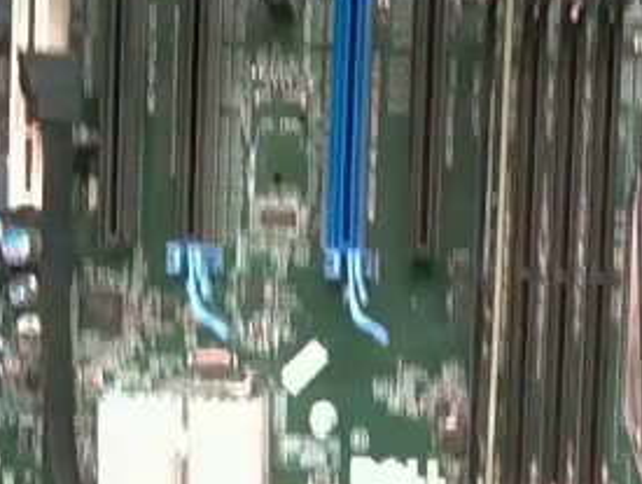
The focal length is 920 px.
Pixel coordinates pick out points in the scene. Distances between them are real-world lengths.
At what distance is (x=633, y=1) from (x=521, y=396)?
11.2cm

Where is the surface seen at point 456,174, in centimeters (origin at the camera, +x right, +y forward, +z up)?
(3.7, 25.2, 1.8)

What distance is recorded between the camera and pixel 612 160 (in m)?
0.244

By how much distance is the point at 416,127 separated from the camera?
0.249 m

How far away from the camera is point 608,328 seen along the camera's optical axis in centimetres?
24.2

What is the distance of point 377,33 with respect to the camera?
25.7cm

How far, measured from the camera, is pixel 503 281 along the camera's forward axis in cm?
24.6

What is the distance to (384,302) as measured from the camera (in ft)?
0.828

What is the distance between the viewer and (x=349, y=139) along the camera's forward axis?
0.251 meters

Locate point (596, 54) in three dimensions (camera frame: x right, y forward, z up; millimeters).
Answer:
(75, 246, 51)

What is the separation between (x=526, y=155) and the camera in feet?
0.811

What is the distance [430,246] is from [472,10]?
0.214 feet

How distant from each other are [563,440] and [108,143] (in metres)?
0.144

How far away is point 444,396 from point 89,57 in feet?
0.436
